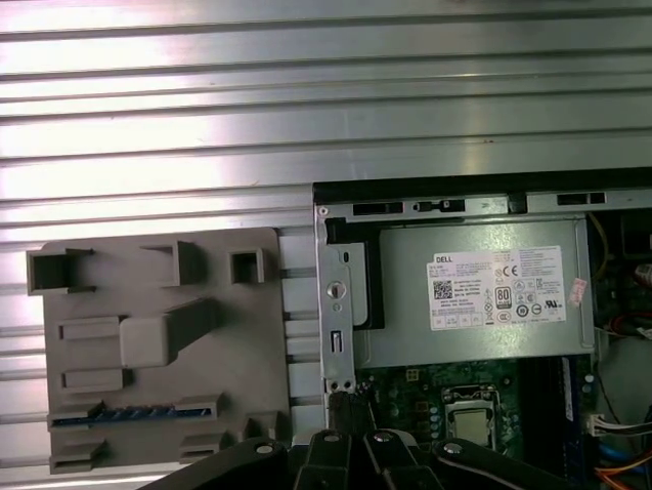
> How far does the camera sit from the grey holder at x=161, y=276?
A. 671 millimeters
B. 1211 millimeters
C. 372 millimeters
C.
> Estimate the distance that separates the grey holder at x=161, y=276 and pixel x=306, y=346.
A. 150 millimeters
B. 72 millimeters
A.
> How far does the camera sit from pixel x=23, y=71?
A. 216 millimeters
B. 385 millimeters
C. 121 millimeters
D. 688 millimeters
B.
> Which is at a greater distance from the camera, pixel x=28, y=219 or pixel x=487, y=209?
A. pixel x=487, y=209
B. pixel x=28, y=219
B.
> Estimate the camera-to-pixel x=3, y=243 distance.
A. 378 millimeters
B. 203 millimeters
A.
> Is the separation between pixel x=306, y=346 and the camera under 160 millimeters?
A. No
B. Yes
A.
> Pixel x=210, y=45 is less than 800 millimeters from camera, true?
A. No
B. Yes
B.
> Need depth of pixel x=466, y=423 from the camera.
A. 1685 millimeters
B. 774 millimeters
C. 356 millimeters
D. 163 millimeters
C.
